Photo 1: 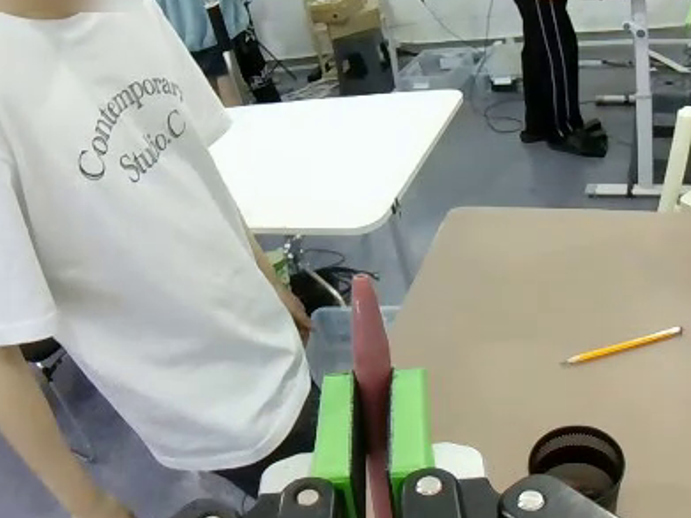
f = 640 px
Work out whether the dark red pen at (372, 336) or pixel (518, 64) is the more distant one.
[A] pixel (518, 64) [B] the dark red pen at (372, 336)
A

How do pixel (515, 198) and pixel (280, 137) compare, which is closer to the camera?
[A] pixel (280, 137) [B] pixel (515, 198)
A

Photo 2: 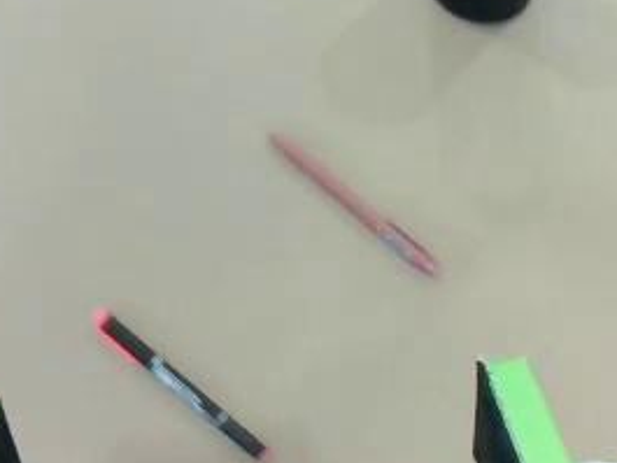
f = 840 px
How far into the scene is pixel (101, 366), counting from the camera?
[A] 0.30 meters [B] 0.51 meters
B

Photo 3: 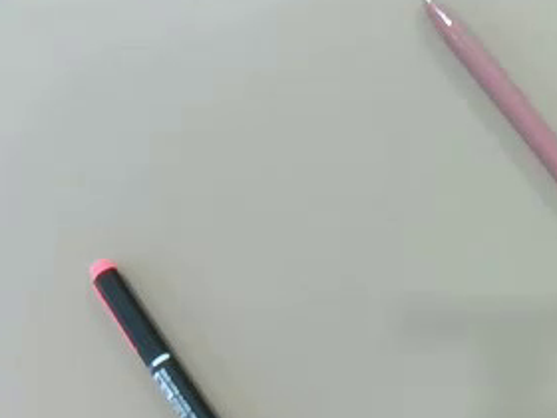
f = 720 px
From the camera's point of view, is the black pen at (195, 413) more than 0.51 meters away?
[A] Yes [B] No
B

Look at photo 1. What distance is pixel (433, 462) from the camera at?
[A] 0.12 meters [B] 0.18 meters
A

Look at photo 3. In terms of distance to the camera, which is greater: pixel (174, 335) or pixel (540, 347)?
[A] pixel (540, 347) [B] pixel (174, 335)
B

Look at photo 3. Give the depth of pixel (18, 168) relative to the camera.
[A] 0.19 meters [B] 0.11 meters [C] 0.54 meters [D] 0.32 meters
D

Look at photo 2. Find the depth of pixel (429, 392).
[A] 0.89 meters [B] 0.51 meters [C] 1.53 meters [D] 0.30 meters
B

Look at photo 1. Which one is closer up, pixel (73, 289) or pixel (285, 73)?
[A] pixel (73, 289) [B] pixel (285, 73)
A

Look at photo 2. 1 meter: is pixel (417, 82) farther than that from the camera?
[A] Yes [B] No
B

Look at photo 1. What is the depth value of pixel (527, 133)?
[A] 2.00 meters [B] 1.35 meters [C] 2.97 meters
C

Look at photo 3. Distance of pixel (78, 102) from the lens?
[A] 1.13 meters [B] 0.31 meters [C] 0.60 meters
B

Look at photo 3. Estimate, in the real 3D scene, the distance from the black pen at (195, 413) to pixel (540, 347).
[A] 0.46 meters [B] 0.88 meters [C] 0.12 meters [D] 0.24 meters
C

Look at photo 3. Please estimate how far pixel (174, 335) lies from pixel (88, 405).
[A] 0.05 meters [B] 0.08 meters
A

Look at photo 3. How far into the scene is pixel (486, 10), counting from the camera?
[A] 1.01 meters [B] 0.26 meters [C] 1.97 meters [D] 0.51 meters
B

